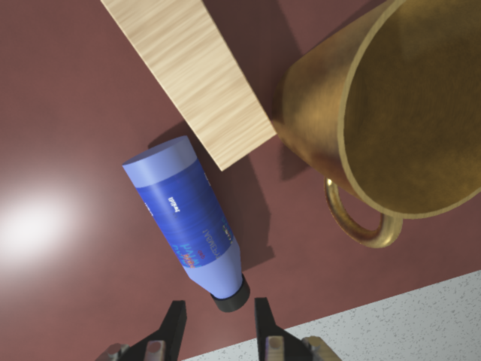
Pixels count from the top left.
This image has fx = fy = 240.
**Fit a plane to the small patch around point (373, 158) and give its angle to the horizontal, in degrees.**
85°

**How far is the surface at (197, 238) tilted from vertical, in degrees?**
85°

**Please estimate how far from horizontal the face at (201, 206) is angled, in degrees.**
35°

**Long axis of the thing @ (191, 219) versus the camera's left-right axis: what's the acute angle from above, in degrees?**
69°

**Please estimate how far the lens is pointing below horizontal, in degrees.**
69°

